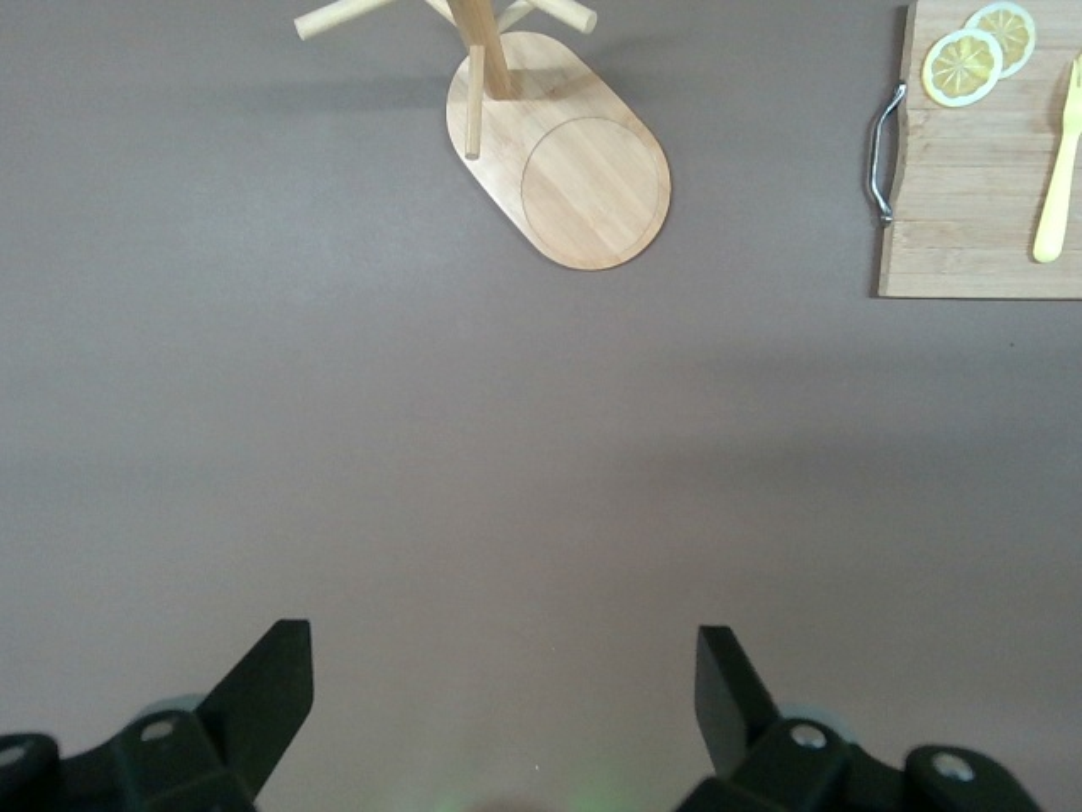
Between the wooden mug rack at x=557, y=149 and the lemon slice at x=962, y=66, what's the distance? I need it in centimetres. 33.6 centimetres
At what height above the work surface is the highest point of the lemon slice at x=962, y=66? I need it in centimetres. 2.4 centimetres
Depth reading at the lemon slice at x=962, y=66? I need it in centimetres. 52.9 centimetres
